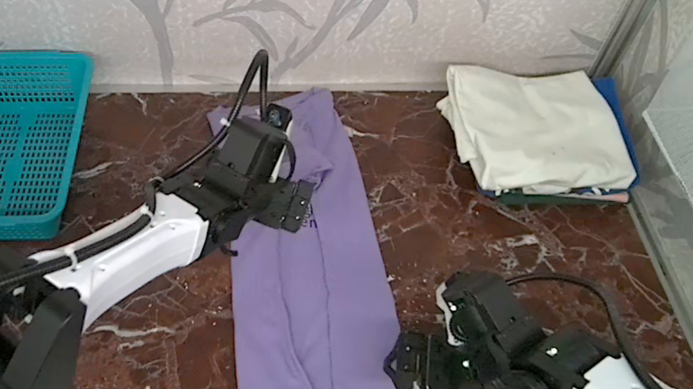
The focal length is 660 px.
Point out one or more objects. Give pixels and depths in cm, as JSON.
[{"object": "folded cream t-shirt", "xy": [553, 131], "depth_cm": 106.1}, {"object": "folded blue t-shirt", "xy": [608, 86], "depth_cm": 120.3}]
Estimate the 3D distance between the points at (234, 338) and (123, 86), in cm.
57.1
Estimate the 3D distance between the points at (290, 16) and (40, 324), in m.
0.807
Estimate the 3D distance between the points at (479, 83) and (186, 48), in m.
0.522
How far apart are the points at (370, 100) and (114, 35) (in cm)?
48.5
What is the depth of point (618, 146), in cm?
104.7
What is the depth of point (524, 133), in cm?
105.9
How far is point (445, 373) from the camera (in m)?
0.754
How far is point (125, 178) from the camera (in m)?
1.117
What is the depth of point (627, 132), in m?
1.062
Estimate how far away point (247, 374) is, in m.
0.888
